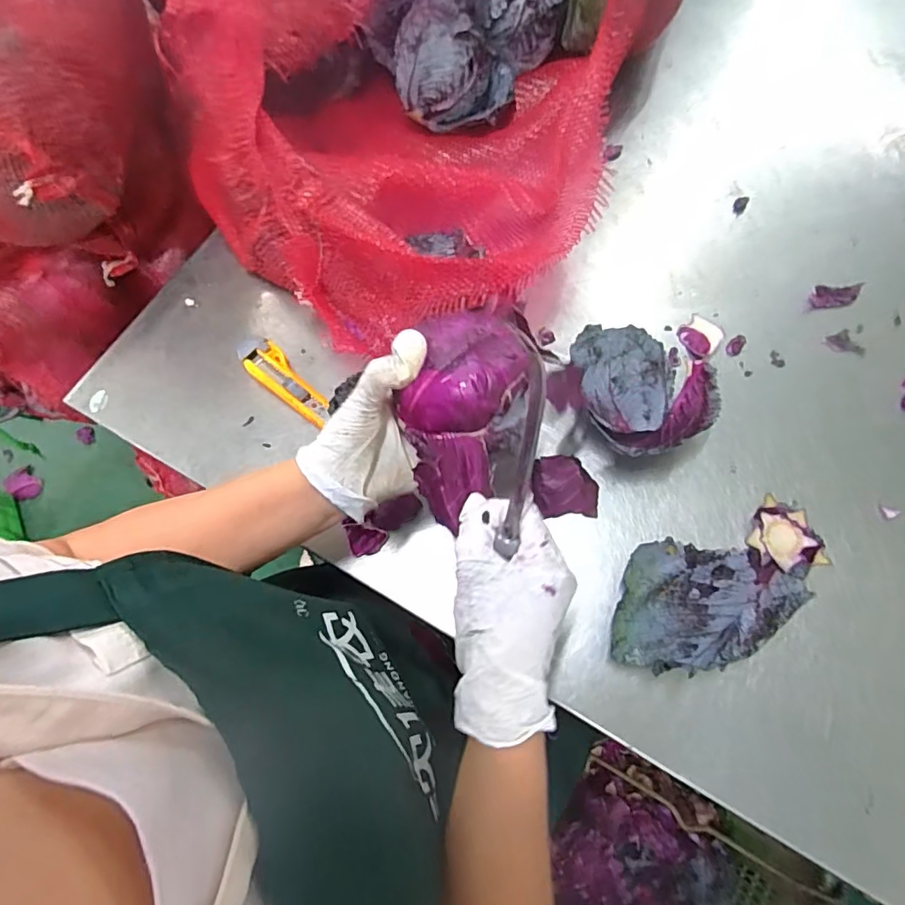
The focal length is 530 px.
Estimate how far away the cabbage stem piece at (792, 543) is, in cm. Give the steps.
Edge pixels: (769, 495), (791, 574)
Real size ≈ 6.9 cm
Size in the image = √((791 - 769)² + (574 - 495)²) = 82 px
Distance from the camera = focal length × real size / size in the image = 530 × 6.9 / 82 = 44.6 cm
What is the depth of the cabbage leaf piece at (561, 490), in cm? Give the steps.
Edge pixels: (531, 487), (598, 487)
Real size ≈ 6.2 cm
Size in the image = 598 - 531 = 67 px
Distance from the camera = focal length × real size / size in the image = 530 × 6.2 / 67 = 49.0 cm
